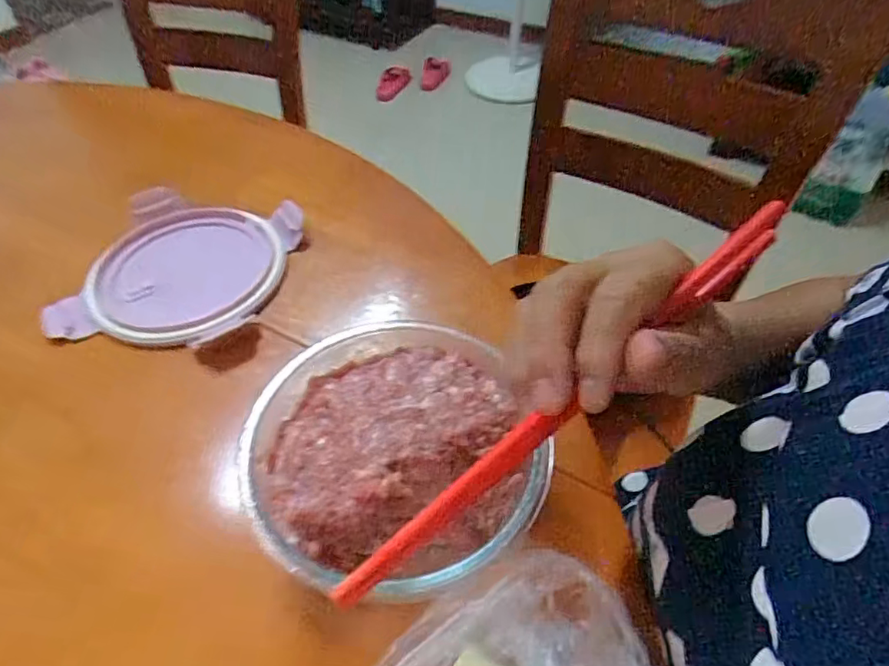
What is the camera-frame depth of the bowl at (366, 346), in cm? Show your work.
Edges: (236, 456), (555, 456)
Actual size parallel to the image plane ≈ 19.3 cm
Apparent size = 555 − 236 = 319 px
Focal length ≈ 540 px
Depth = focal length × actual size / apparent size = 540 × 19.3 / 319 = 32.7 cm
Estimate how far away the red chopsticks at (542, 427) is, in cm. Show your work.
Edges: (340, 604), (787, 208)
Actual size parallel to the image plane ≈ 24.1 cm
Apparent size = √((787 − 340)² + (604 − 208)²) = 597 px
Depth = focal length × actual size / apparent size = 540 × 24.1 / 597 = 21.8 cm
